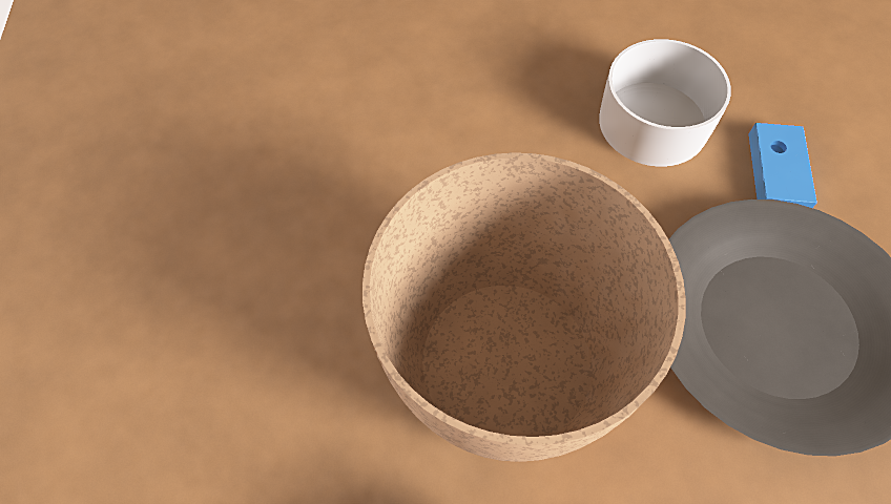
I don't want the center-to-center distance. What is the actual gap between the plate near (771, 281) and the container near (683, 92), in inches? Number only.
2.4

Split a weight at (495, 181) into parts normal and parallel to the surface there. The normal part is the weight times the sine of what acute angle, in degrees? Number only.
3

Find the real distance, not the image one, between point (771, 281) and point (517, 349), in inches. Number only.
8.6

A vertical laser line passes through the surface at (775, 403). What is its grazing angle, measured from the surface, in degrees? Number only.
69

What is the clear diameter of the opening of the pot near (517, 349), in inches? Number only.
7.1

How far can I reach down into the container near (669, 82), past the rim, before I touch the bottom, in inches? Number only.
2.1

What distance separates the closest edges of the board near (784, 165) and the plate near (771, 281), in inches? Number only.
0.3

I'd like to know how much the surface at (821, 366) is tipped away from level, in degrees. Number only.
0

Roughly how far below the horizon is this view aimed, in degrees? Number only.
61

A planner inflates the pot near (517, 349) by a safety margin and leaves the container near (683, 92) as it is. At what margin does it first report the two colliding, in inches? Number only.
5.5

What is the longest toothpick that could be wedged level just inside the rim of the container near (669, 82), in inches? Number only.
3.9

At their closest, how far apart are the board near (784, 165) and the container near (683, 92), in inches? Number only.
1.4

